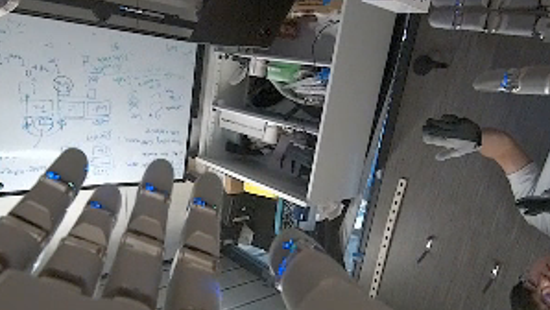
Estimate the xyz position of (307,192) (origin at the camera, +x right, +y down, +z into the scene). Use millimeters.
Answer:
(143, 178, 2049)

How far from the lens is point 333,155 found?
6.979 feet

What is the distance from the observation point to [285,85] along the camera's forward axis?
85.50 inches

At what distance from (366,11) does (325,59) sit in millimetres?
282

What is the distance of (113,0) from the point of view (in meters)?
1.884

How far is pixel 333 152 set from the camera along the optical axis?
83.36 inches

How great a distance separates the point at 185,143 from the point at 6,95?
966 mm

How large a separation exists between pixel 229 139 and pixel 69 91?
1005mm

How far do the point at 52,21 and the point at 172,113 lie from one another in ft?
2.423

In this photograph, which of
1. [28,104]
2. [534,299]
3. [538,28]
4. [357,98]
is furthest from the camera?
[357,98]

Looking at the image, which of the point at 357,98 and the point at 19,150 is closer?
the point at 19,150

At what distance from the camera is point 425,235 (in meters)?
2.347

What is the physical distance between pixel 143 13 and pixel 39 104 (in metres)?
0.641

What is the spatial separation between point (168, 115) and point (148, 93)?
17.2 cm

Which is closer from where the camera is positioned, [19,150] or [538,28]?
[538,28]

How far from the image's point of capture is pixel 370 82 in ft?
7.156

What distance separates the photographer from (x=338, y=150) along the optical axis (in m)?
2.155

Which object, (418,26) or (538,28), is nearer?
(538,28)

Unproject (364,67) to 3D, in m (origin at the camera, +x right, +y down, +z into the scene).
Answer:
(0.403, -0.375, 2.101)

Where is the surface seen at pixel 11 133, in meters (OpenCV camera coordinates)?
(-1.203, -0.094, 1.714)

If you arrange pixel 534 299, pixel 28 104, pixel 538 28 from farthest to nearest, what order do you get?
pixel 28 104 > pixel 534 299 > pixel 538 28

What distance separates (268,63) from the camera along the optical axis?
2.311 m

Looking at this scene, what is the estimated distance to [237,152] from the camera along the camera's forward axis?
100.60 inches
